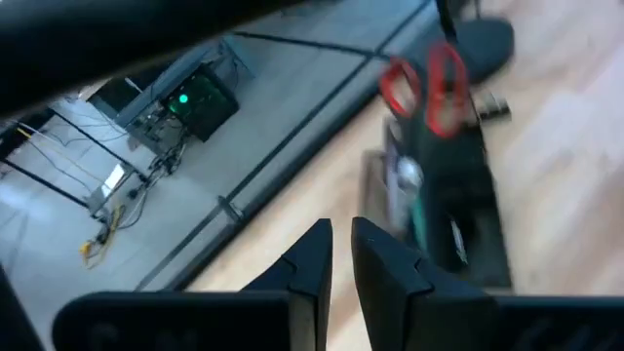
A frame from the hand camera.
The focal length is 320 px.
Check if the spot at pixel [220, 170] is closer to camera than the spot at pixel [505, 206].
No.
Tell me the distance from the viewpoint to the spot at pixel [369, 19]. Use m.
2.73 metres.
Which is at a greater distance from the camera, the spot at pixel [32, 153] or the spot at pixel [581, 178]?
The spot at pixel [32, 153].
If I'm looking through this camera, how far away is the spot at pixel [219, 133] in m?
2.83 metres.
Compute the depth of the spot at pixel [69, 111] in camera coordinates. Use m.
2.74 metres.
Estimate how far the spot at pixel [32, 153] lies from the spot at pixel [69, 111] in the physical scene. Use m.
0.52 metres.
